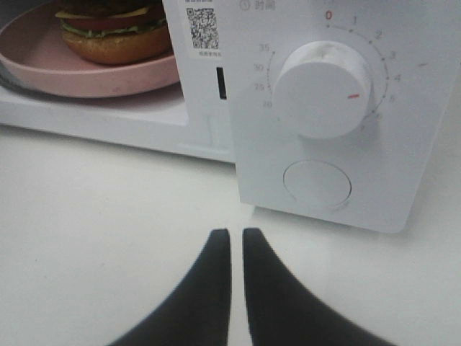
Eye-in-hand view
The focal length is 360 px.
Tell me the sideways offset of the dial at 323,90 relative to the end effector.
Looks like 3.5 centimeters to the right.
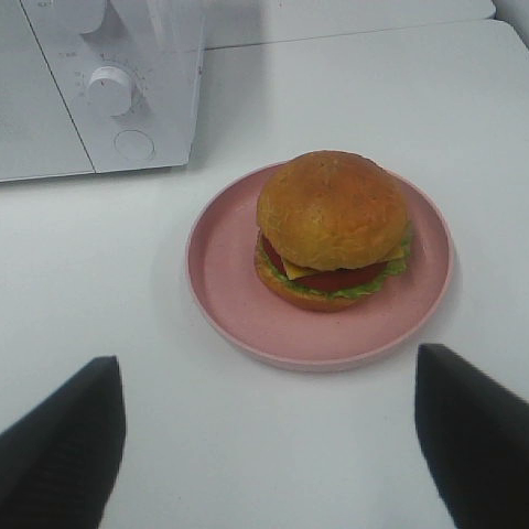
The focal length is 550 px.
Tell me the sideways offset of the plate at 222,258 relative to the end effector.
Looks like 2.5 centimeters to the left.
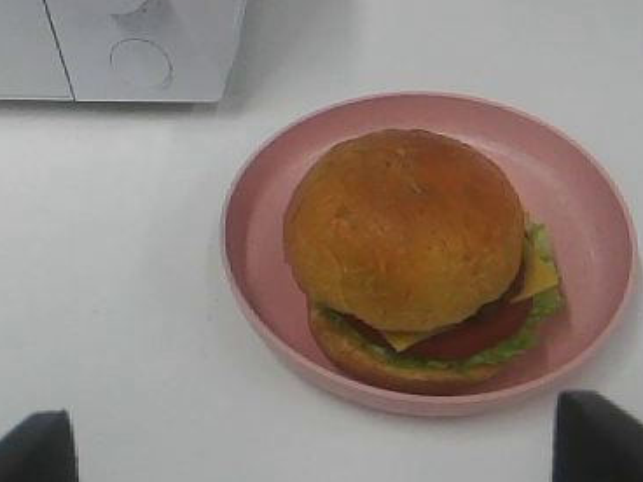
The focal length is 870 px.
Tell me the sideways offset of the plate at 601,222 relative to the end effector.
Looks like 16.1 centimeters to the right.
